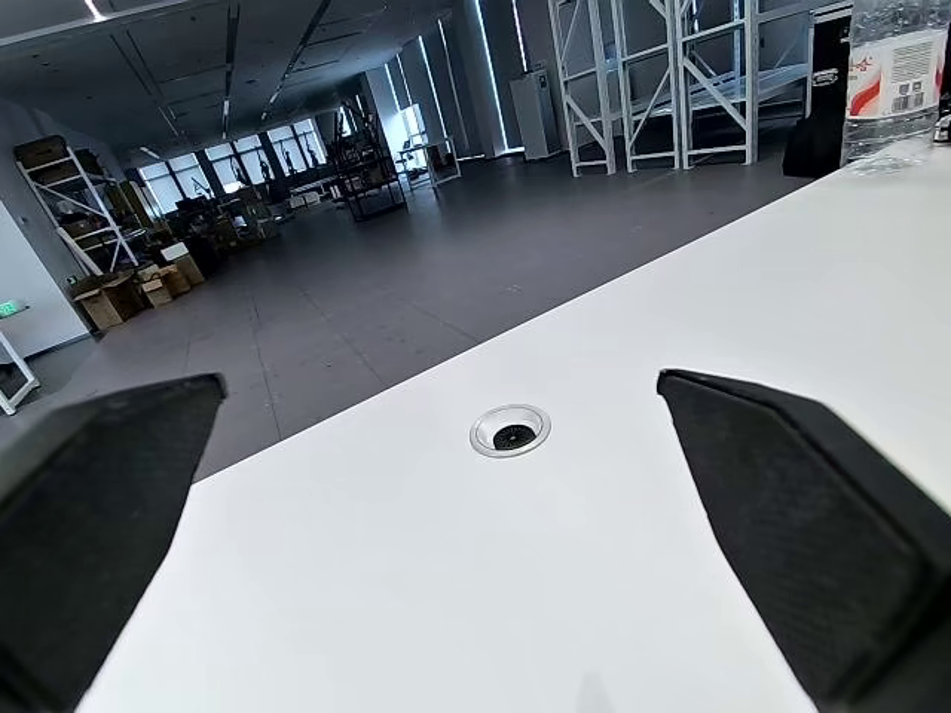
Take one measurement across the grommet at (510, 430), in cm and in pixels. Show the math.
True span ≈ 6.7 cm
Edges: (471, 430), (549, 430)
Apparent span = 549 - 471 = 78 px
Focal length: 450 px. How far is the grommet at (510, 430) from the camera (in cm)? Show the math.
Distance from the camera = focal length × true span / apparent span = 450 × 6.7 / 78 = 38.7 cm
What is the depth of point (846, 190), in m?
0.660
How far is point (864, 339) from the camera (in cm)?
35.0
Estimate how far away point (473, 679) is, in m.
0.207
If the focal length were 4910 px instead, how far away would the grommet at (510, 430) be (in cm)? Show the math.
Distance from the camera = focal length × true span / apparent span = 4910 × 6.7 / 78 = 421.8 cm
